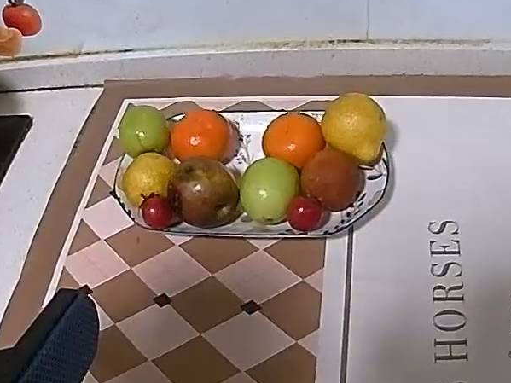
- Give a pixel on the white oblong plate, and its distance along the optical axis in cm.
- (380, 194), 48cm
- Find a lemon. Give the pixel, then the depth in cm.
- (355, 125), 48cm
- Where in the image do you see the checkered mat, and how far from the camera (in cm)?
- (193, 360), 41cm
